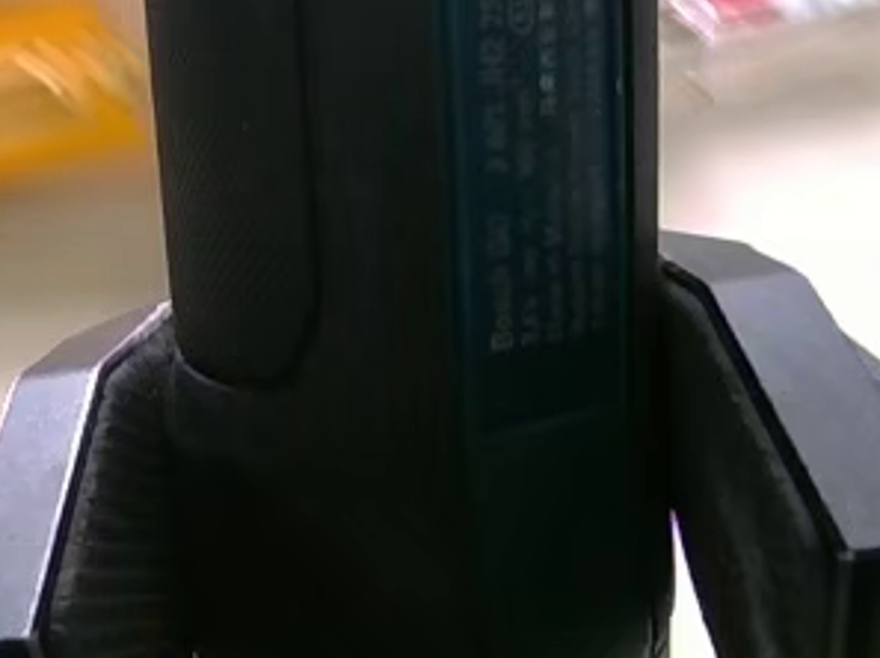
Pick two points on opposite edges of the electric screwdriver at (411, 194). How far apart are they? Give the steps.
Physical span ≈ 3.1 cm
Edges: (165, 200), (654, 190)
Span in the image = √((654 - 165)² + (200 - 190)²) = 489 px
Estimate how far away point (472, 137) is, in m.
0.07
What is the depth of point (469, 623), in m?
0.08
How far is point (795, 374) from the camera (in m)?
0.07
